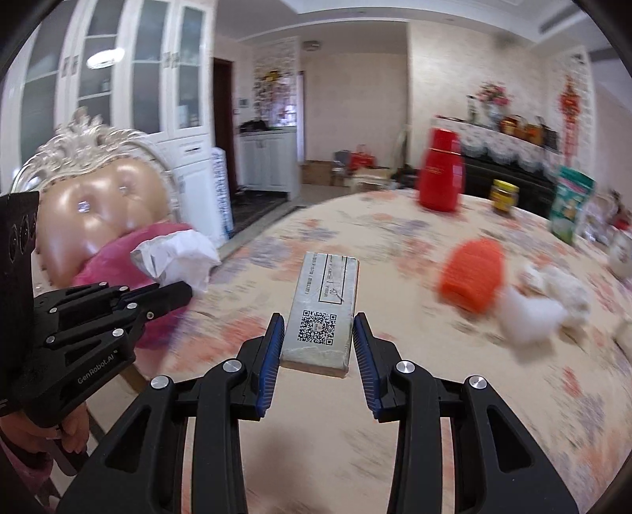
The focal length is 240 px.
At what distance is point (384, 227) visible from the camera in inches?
19.77

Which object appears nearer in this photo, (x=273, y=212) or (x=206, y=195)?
(x=206, y=195)

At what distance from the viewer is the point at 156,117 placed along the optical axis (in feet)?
3.635

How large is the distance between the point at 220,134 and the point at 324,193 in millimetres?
1781

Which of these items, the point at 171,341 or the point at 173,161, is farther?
the point at 173,161

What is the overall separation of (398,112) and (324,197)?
6.168 feet

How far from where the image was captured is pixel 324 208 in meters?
0.599

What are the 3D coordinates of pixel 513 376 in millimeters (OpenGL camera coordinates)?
(206, -121, -174)

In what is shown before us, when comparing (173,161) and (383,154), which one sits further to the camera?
(383,154)

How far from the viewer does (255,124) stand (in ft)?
9.777

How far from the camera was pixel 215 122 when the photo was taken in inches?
103.13

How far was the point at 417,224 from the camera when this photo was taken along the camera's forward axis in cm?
51.6

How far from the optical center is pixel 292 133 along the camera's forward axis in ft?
9.470

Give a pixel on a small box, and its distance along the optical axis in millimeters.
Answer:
[322, 312], 116 millimeters

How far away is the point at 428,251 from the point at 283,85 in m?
3.428

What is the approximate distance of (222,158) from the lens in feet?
6.630

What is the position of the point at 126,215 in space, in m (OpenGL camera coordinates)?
(-0.419, 0.100, -0.402)

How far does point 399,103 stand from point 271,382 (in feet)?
13.734
